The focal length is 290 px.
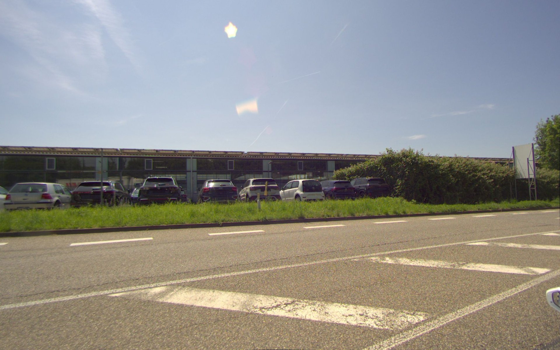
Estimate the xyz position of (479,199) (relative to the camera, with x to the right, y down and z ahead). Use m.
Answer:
(12.77, 1.37, 18.61)

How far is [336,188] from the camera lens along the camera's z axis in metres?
16.7

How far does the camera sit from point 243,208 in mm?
10393

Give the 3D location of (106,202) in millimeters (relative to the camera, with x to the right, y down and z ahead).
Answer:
(-6853, 942, 11175)

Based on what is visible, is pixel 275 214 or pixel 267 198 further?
pixel 267 198

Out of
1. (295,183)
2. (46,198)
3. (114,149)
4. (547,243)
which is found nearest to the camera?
(547,243)

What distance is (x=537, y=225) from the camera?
9.64 m

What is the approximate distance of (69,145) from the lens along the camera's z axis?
2594 centimetres

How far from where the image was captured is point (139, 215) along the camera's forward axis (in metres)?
8.87

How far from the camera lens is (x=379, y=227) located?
873 cm

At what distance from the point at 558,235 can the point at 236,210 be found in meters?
9.42

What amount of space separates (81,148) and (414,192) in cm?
2683

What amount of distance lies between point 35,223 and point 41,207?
2.73 metres

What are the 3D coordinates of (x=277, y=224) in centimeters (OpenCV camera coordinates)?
(-15, 140, 884)

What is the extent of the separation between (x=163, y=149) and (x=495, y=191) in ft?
92.0

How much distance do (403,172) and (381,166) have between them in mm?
1817

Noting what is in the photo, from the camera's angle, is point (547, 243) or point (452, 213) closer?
point (547, 243)

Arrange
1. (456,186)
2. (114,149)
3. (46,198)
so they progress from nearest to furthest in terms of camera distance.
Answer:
(46,198) < (456,186) < (114,149)

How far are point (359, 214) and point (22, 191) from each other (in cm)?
1356

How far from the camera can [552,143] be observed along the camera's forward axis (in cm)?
2679

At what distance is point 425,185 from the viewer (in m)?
17.7

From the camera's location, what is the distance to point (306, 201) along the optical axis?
12.7m

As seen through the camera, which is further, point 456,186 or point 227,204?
point 456,186
